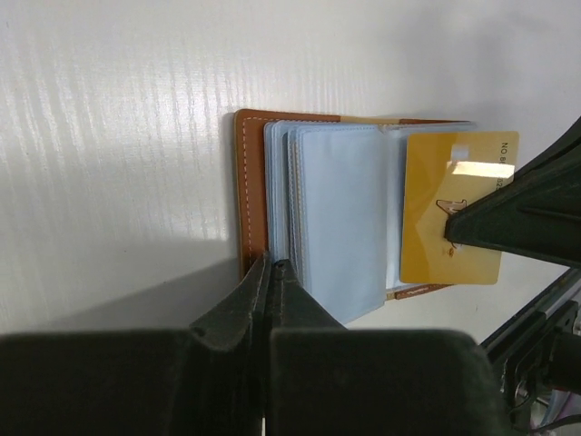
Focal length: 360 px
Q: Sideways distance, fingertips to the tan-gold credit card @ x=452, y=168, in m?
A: Right by 0.090 m.
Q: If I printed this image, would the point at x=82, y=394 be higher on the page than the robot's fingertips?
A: No.
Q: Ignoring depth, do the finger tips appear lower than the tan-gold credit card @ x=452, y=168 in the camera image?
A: Yes.
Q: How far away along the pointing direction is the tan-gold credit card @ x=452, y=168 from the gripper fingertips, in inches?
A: 2.3 in.
